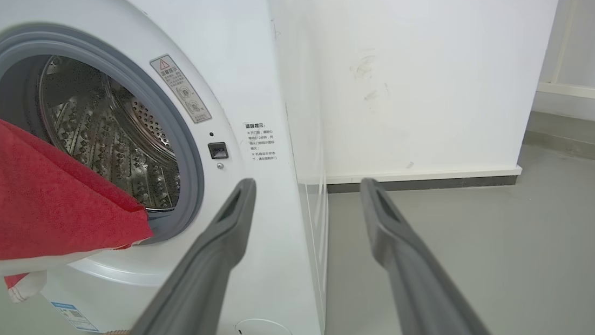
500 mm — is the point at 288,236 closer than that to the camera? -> Yes.
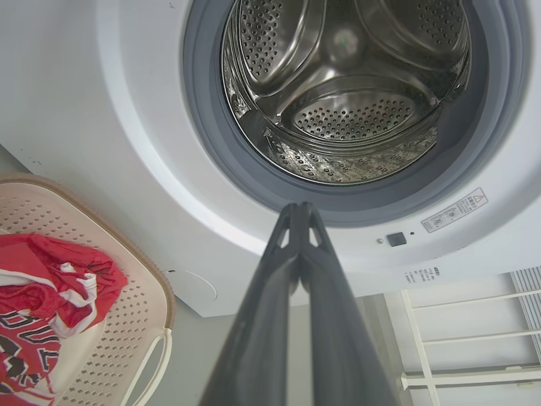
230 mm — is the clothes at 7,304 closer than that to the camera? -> No.
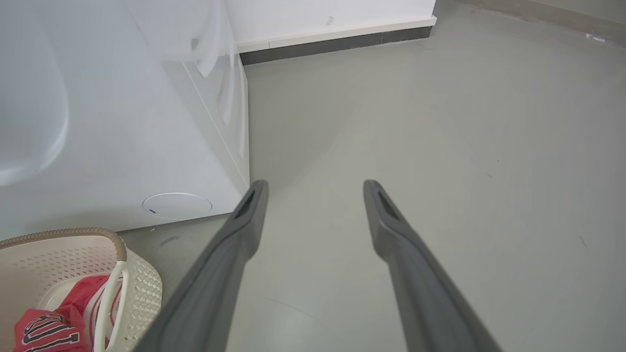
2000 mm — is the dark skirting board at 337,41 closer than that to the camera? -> Yes.
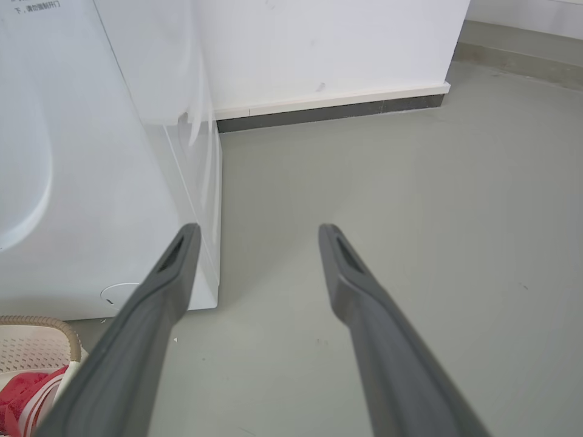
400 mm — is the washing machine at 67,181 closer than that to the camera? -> Yes.
